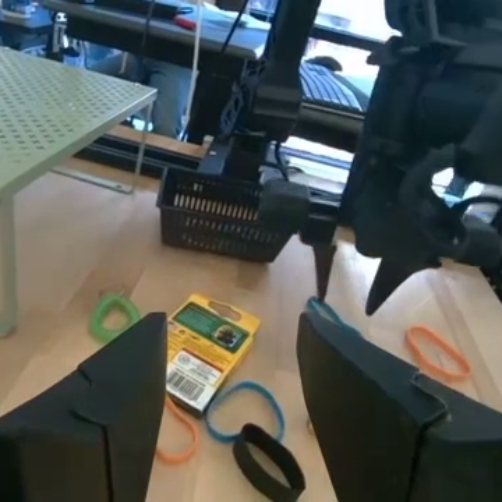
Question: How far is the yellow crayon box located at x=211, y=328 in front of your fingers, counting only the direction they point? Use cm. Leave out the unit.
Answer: 25.0

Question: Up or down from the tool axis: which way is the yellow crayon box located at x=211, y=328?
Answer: down

